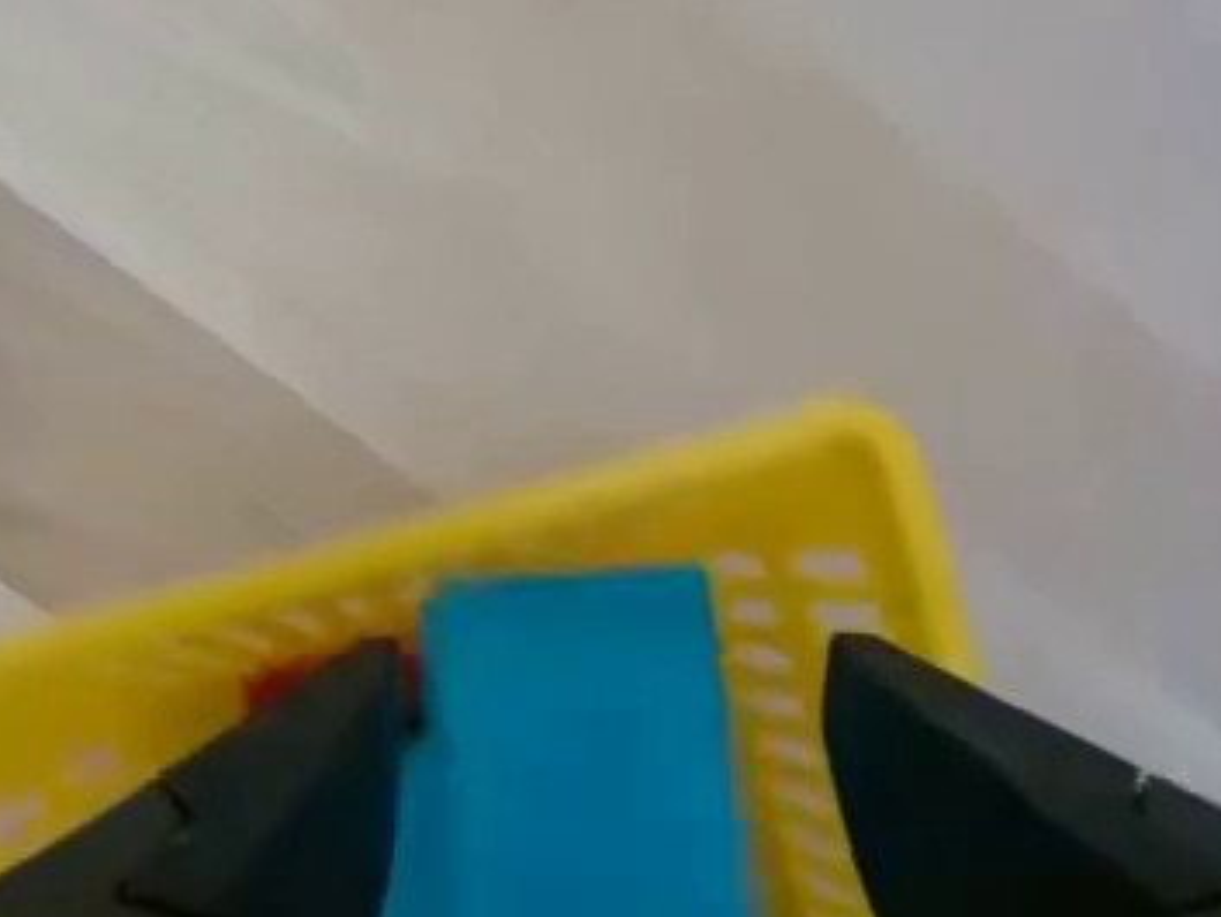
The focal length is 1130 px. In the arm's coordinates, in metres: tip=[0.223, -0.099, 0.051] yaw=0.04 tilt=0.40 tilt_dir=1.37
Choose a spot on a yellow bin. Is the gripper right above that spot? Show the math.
Yellow bin: pixel (814, 572)
Going straight down, the gripper lands at: (604, 671)
Offset right in the image ≈ 0.027 m
Offset up in the image ≈ 0.011 m
Image right, in the arm's axes = (cos(yaw), sin(yaw)) = (cos(0.04), sin(0.04)) = (0.999, 0.040)
Image up, in the arm's axes = (-sin(yaw), cos(yaw)) = (-0.040, 0.999)
Move = offset right · image right + offset up · image up = 0.027 · (0.999, 0.040) + 0.011 · (-0.040, 0.999) = (0.027, 0.012) m
Goal = tip + move = (0.223, -0.099) + (0.027, 0.012) = (0.250, -0.087) m
Length of the move = √(0.027² + 0.012²) = 0.030 m
Lined up (within 0.02 m)? 0.030 ≥ 0.02, so no
